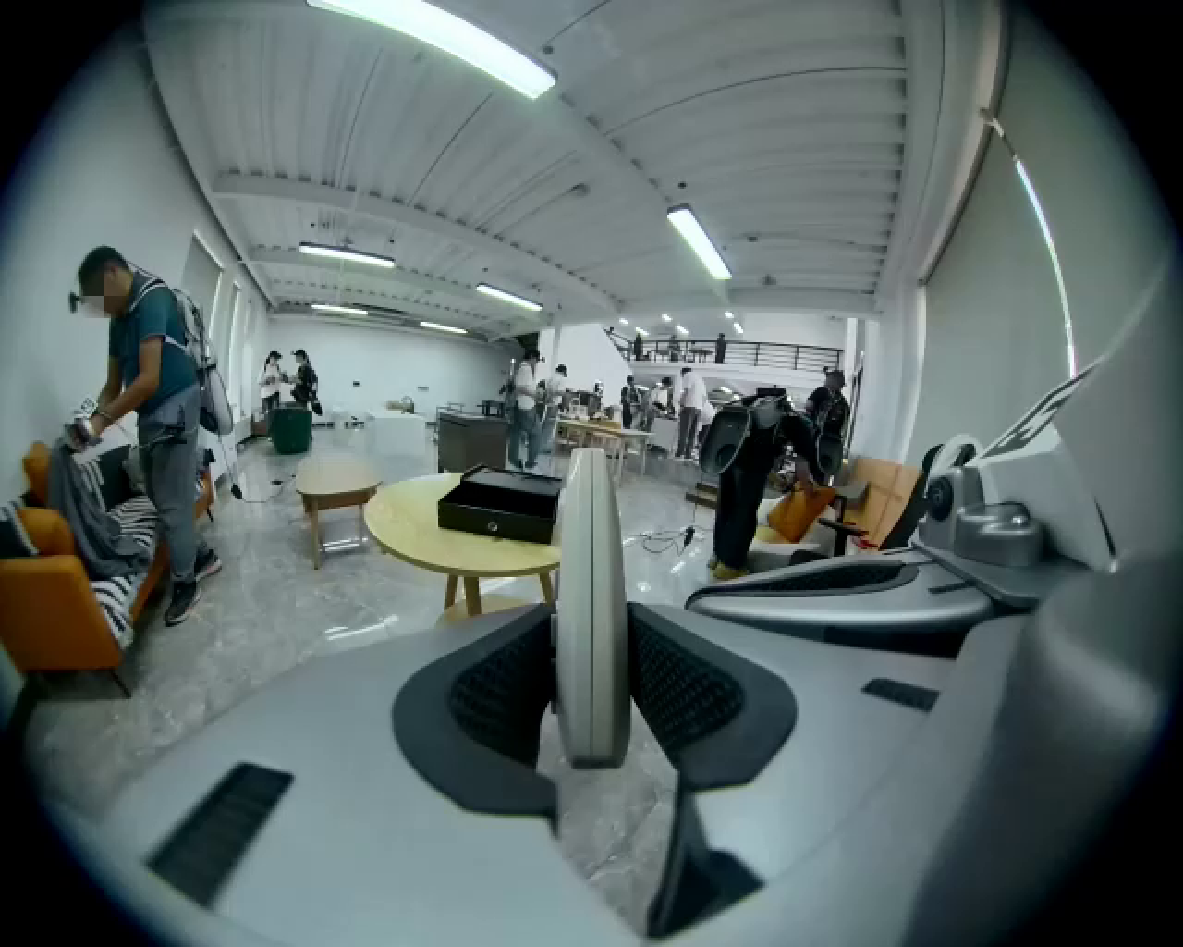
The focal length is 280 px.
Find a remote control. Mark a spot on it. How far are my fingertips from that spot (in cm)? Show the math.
Where the fingertips would meet: at (608, 600), depth ≈ 11.0 cm
Remote control: at (592, 611), depth ≈ 8.9 cm
Forward = object depth − fingertip depth = 8.9 − 11.0 = -2.1 cm
Right of the fingertips ≈ -0.7 cm
Down from the fingertips ≈ -0.6 cm
Straight-line distance = √(forward² + right² + down²) = √((-2.1)² + (-0.7)² + (-0.6)²) = 2.3 cm
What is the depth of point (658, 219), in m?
2.279
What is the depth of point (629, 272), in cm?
360.5
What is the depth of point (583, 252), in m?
3.161
